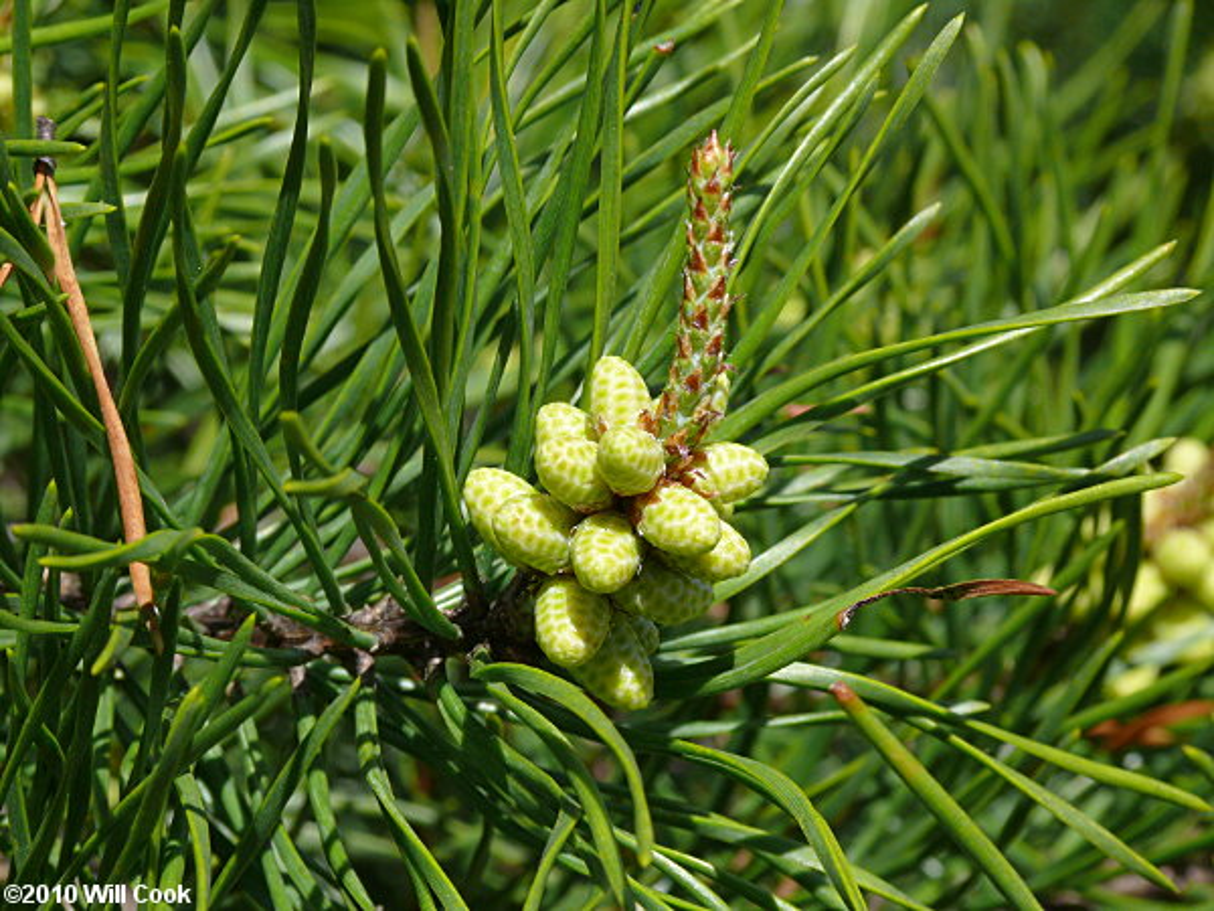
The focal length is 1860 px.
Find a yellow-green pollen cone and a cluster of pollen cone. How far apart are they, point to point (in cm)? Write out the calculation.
Yellow-green pollen cone: at (664, 596), depth ≈ 18.0 cm
Cluster of pollen cone: at (634, 484), depth ≈ 17.2 cm
Difference in the image plane ≈ 1.1 cm
Depth difference = 18.0 - 17.2 = 0.8 cm
Straight-line distance = √(difference in the image plane² + depth difference²) = √(1.1² + 0.8²) = 1.4 cm
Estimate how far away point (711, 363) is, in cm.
17.1
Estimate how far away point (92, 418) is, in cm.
17.1
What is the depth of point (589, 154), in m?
0.183
